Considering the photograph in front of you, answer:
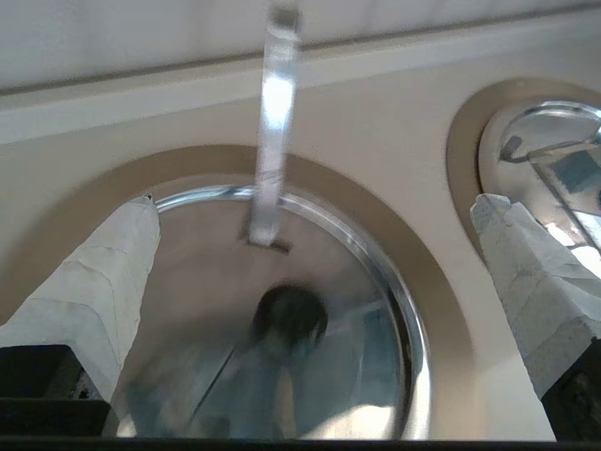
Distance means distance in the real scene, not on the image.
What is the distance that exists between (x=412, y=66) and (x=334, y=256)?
225 mm

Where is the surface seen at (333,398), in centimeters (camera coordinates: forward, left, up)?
(24.2, -2.0, -10.3)

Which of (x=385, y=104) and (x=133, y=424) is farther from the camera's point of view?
(x=385, y=104)

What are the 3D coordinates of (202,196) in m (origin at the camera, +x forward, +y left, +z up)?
(0.285, 0.069, 0.020)

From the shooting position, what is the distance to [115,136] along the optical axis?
0.976 feet

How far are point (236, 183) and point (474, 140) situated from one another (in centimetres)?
22.0

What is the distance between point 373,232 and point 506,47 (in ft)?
0.95

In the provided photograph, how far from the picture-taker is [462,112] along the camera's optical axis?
0.39m

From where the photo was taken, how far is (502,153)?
0.36 metres

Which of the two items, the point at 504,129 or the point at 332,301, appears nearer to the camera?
the point at 332,301

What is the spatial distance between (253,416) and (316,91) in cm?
26.6

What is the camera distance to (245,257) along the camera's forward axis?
0.27 meters

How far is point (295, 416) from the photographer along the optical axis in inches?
9.16

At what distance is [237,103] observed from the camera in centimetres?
33.8

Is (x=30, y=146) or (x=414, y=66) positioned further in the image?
(x=414, y=66)

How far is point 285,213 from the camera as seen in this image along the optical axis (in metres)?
0.29

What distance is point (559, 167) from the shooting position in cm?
37.0

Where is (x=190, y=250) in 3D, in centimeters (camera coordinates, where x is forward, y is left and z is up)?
(26.6, 7.3, -1.6)

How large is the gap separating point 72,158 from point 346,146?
0.680ft

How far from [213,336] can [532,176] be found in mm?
297

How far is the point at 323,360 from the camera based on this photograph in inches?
9.92
